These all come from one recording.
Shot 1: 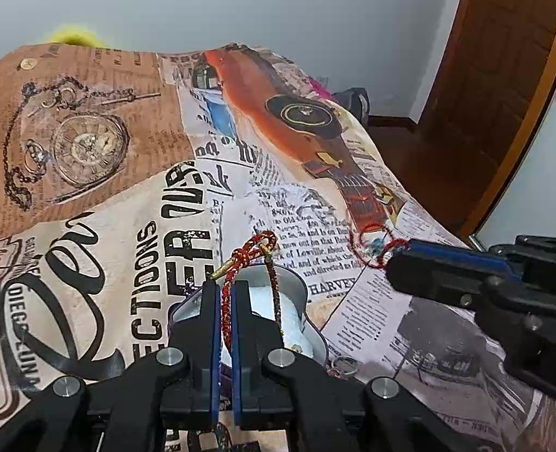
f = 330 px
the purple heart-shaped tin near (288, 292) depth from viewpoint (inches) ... 9.5
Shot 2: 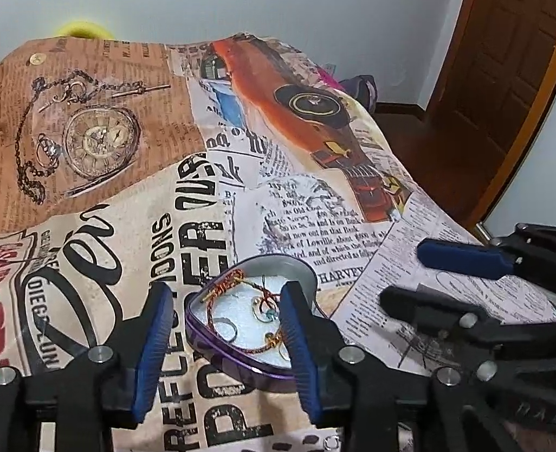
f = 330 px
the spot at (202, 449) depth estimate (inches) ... 6.6
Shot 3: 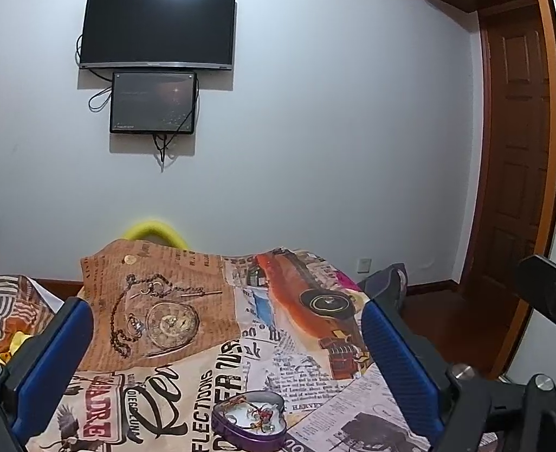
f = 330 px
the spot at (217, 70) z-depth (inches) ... 56.7
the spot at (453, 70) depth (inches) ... 73.3
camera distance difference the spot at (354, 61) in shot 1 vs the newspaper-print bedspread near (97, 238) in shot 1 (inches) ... 54.4
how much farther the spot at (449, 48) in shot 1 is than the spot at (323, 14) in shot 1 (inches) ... 12.4
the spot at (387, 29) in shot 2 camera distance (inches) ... 62.0
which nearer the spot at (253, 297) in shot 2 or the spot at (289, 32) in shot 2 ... spot at (253, 297) in shot 2
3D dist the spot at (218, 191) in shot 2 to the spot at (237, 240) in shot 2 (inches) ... 2.7
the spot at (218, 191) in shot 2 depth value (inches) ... 13.4
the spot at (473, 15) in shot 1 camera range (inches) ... 57.2
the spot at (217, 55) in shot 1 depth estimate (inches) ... 28.1
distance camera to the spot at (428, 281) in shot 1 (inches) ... 4.9
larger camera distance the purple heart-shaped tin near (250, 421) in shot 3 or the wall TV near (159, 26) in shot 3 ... wall TV
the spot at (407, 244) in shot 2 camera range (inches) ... 13.5
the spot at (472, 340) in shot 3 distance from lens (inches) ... 64.7
